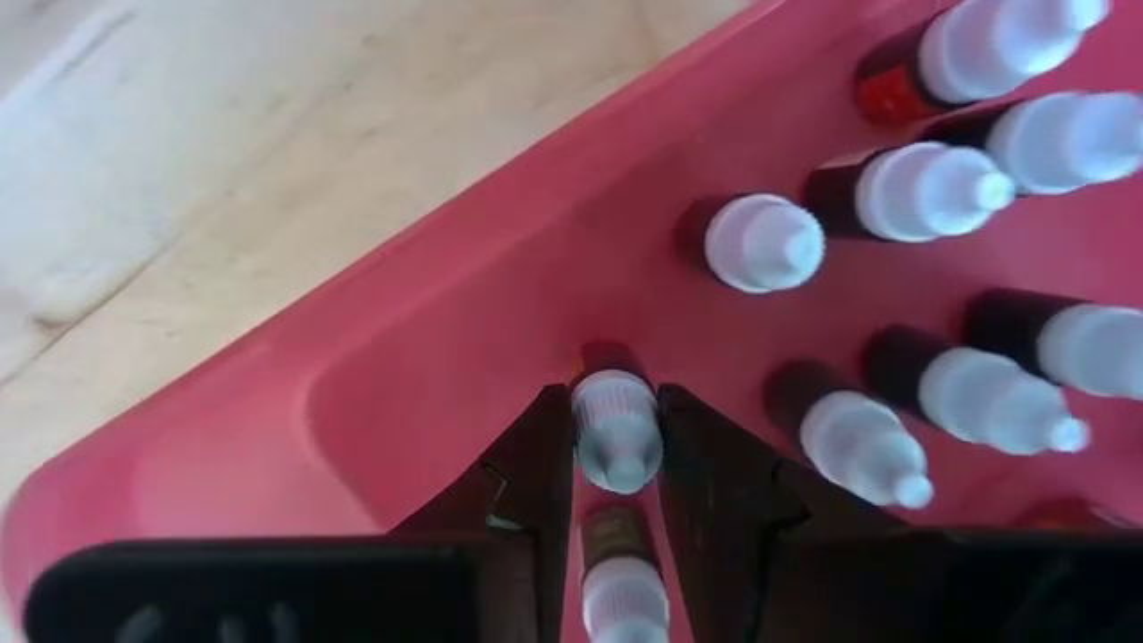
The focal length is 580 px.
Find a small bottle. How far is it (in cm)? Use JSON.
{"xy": [918, 193], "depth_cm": 9.5}
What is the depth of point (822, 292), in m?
0.140
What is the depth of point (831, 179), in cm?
12.4
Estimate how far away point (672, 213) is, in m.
0.135
